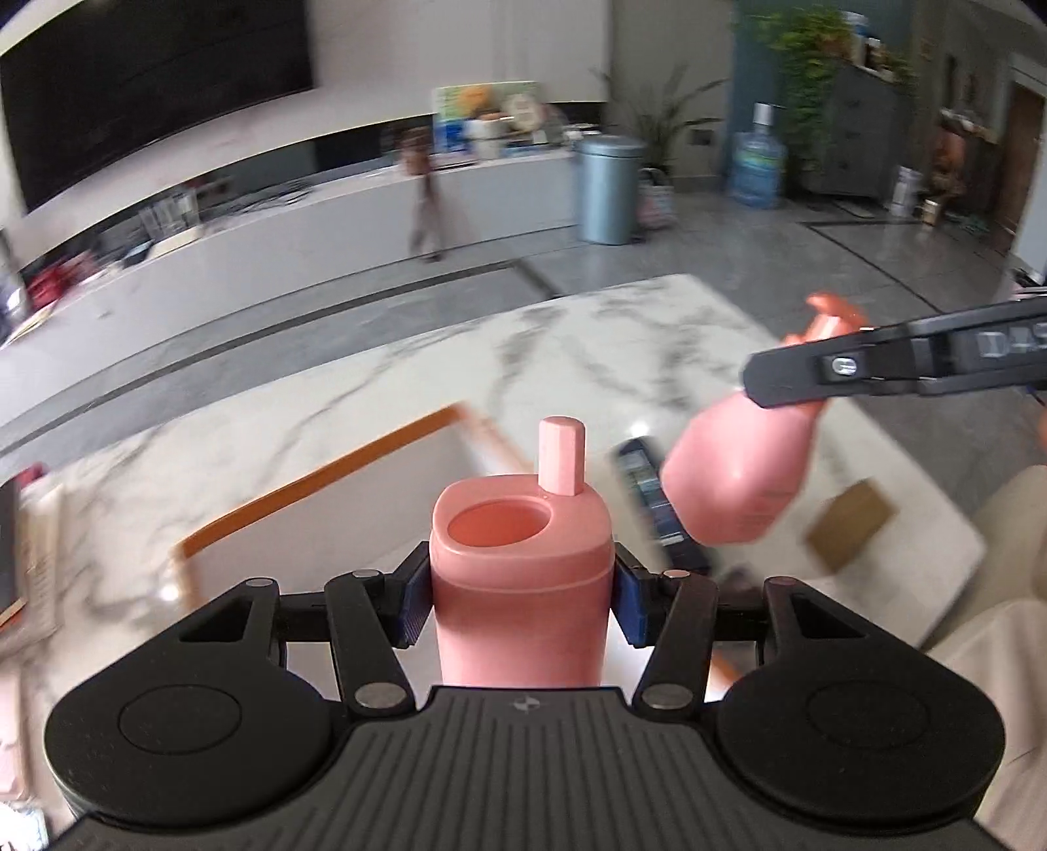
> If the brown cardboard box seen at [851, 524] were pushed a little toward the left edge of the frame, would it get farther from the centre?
No.
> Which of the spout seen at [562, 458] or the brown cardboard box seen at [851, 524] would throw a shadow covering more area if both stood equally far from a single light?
The brown cardboard box.
